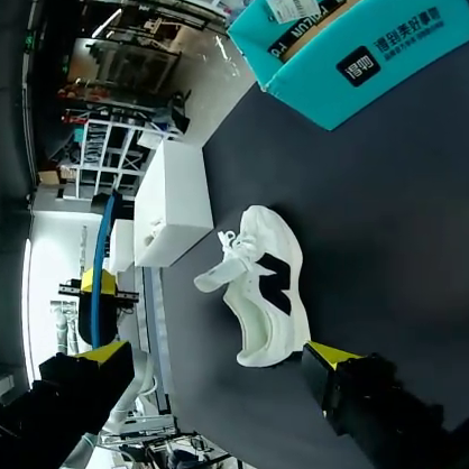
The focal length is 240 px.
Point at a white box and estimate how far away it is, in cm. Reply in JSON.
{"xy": [172, 212], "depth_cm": 58.6}
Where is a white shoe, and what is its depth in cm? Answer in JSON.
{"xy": [259, 268], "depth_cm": 37.2}
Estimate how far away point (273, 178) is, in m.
0.453
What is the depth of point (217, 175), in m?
0.642
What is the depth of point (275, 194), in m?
0.447
